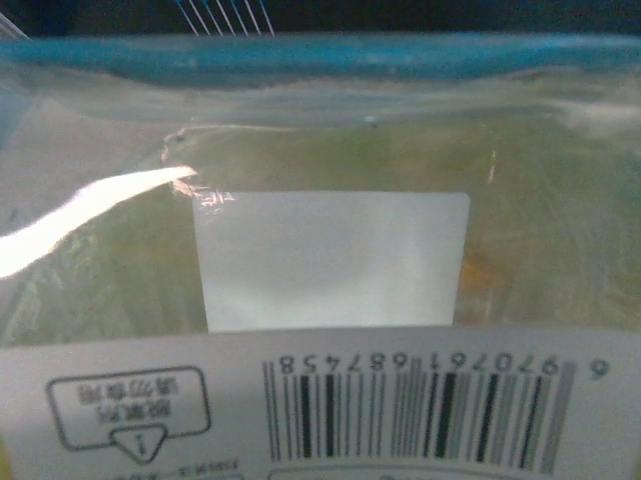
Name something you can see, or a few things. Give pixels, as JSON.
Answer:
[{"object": "clear pack", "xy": [331, 260]}]

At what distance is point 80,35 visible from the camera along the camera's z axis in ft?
1.869

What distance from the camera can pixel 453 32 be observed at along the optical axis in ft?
1.427

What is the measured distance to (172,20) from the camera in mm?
506

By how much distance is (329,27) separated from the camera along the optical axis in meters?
0.466

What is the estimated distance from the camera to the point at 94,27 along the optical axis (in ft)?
1.797
